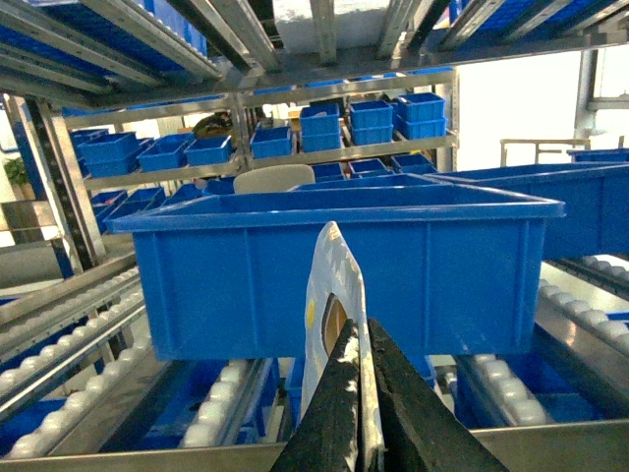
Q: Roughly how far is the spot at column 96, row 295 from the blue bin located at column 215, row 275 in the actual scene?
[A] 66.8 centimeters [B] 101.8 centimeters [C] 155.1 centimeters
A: A
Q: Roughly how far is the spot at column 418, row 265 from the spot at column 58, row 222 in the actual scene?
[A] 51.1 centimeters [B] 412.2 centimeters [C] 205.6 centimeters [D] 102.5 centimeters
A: D
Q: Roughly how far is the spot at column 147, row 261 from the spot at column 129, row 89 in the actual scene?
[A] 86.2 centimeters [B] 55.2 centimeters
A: A
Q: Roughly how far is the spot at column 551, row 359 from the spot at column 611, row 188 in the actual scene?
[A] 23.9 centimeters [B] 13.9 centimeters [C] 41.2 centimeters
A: C
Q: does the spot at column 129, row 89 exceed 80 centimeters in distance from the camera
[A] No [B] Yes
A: B
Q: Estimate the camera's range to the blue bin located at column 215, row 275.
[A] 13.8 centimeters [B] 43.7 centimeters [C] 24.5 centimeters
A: B
